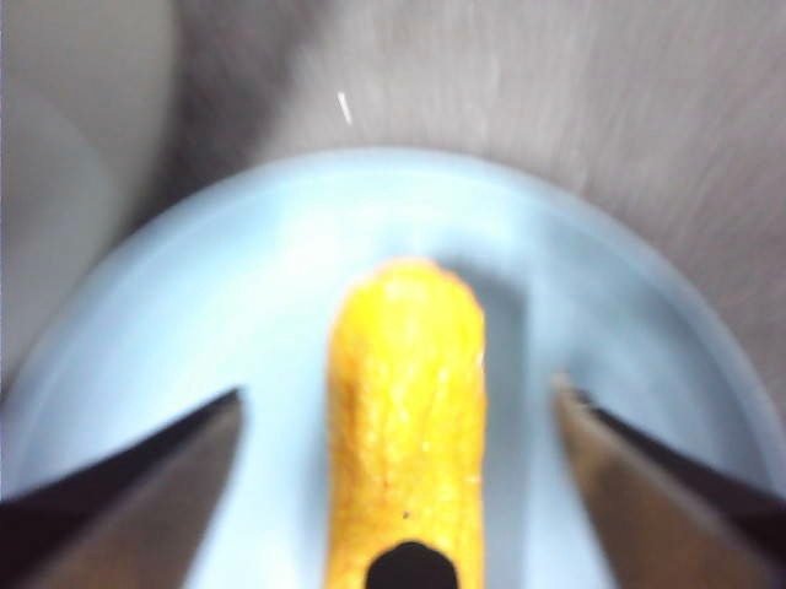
Input: Tool frame: the plate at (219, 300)'s up/down offset from the tool axis in mm?
Output: up: 10 millimetres
Input: left/right distance from the fingertips to the plate
Report lengths in mm.
Output: left: 55 millimetres
